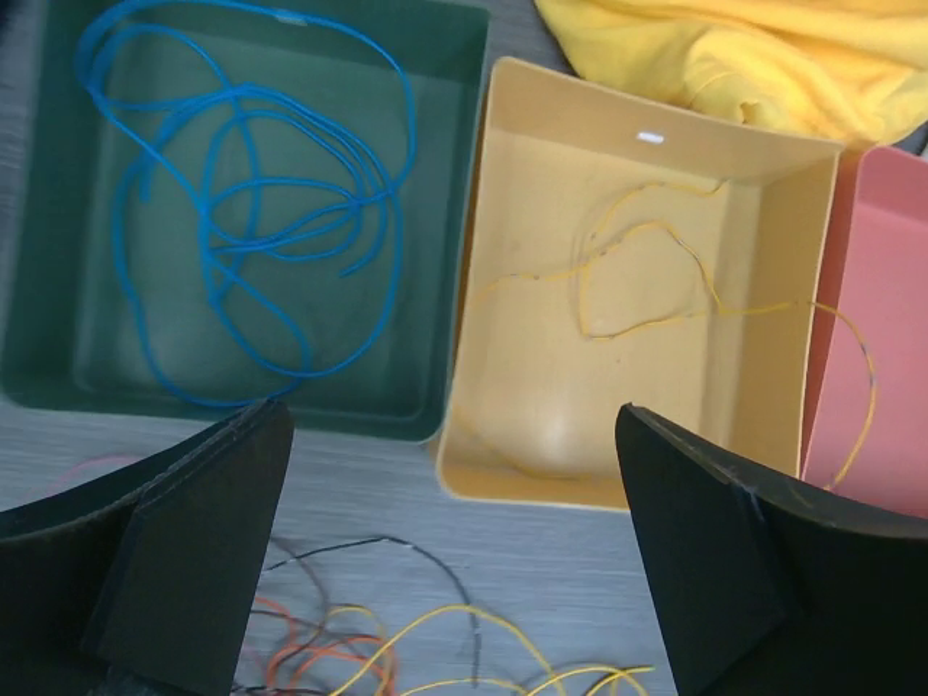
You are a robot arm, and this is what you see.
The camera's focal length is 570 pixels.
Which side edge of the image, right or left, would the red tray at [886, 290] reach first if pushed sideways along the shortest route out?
right
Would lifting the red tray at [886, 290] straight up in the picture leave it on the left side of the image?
no
